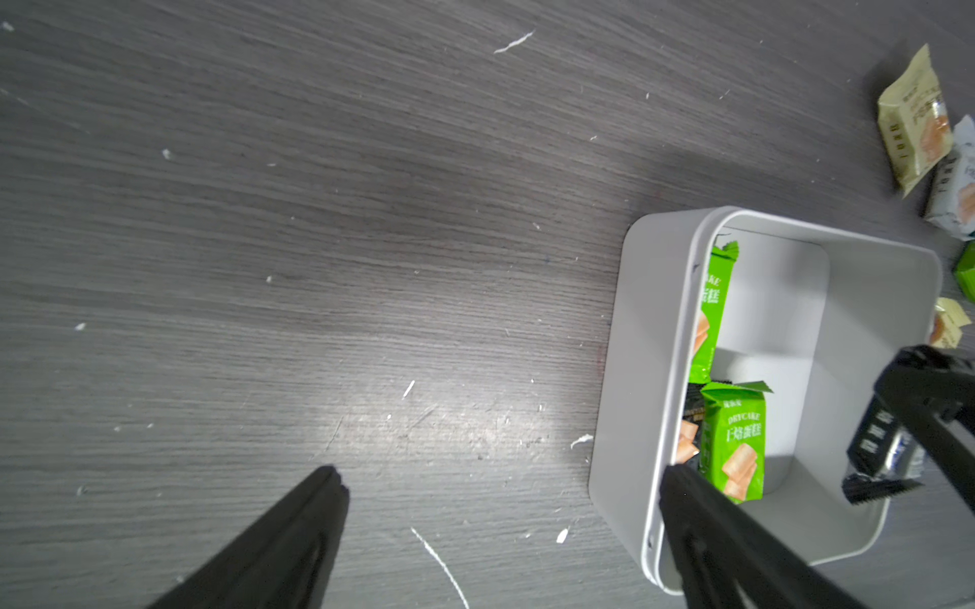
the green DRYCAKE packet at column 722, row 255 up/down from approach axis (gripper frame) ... 2.4cm up
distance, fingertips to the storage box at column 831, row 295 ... 29.9cm
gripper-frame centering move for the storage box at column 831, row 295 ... 25.0cm to the right and 2.4cm down
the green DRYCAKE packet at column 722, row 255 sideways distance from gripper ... 12.6cm to the right
